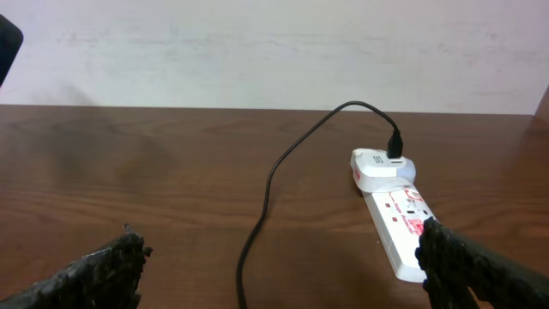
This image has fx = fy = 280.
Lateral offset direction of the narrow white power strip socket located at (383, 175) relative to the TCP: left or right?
Right.
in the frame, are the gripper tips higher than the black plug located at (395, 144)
No.
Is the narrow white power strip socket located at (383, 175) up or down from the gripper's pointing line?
Down.
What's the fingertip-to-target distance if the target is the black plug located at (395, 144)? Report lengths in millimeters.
284 millimeters.
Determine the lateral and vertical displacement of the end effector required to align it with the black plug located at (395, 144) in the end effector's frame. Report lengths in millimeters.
Right: 146 millimeters, down: 57 millimeters.
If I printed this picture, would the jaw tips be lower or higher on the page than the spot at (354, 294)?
Higher.
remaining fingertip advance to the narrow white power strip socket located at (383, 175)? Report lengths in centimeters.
21.6 centimeters.
